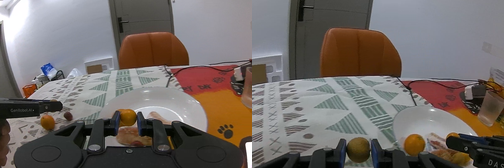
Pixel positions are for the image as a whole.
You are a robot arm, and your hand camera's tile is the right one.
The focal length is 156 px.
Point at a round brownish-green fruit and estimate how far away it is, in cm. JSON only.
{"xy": [358, 149], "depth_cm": 13.0}
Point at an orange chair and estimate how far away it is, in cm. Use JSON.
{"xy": [360, 54], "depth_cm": 80.5}
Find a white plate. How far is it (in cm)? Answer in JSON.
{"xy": [427, 116], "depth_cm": 33.4}
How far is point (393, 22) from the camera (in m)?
1.262
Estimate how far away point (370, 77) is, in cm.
56.4
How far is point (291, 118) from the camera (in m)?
0.302
